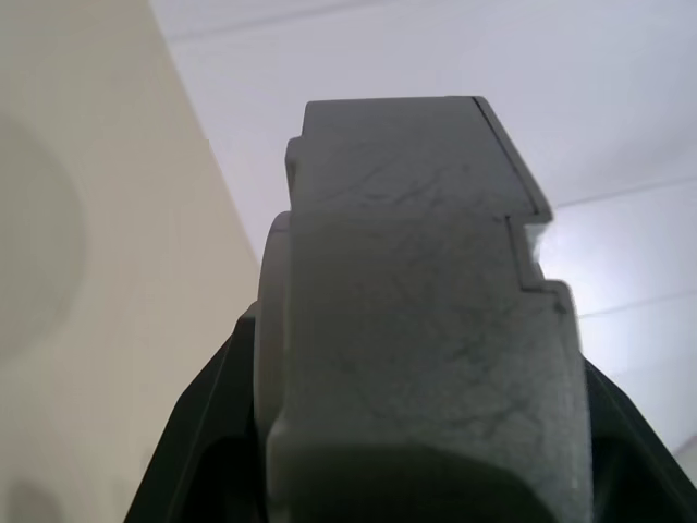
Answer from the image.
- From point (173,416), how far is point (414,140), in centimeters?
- Around 6.1cm.
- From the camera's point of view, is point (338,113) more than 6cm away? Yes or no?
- yes
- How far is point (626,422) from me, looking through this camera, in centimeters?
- I'd say 6.3cm.
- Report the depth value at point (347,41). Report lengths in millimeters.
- Estimated at 518mm.
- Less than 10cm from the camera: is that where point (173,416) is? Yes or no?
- yes
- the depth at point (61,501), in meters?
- Maybe 0.176m.
